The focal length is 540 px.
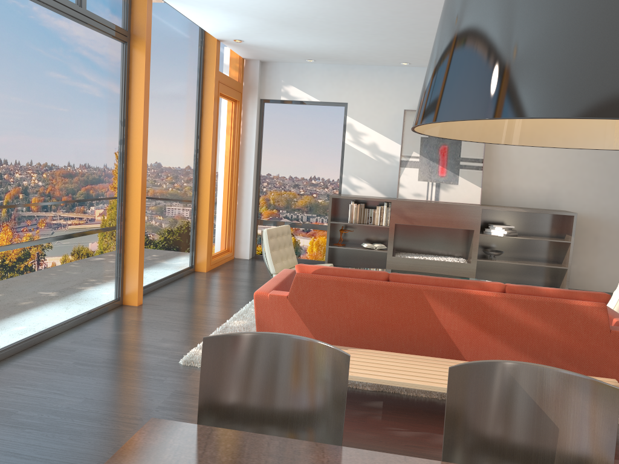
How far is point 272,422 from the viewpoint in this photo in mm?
1779

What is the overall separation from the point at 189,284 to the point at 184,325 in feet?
5.69

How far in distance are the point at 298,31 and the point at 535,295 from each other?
14.3ft

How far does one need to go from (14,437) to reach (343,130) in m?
6.49

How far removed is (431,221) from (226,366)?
6.18 meters

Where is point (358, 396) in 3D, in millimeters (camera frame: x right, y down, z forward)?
(333, 1155, 3669)

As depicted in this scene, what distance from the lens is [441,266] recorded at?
300 inches

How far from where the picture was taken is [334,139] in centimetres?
846

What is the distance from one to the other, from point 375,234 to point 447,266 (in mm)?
1227

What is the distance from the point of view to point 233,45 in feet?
24.4

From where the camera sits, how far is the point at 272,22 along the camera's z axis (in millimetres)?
6079

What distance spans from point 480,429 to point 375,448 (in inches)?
57.9

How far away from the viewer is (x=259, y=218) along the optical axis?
8.80 m

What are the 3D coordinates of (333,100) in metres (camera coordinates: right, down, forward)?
(0.38, -1.97, 8.33)

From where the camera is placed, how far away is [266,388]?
179 centimetres

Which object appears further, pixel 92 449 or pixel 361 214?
pixel 361 214

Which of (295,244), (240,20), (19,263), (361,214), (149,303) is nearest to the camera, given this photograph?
(19,263)

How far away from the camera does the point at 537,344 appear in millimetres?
3507

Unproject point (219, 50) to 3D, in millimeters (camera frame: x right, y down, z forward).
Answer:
(-1218, -2386, 7226)

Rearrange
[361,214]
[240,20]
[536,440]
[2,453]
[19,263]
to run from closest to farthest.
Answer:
[536,440]
[2,453]
[19,263]
[240,20]
[361,214]

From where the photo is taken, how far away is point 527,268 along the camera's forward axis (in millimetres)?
7926

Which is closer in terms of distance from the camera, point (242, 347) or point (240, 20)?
point (242, 347)

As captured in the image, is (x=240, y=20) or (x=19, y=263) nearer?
(x=19, y=263)
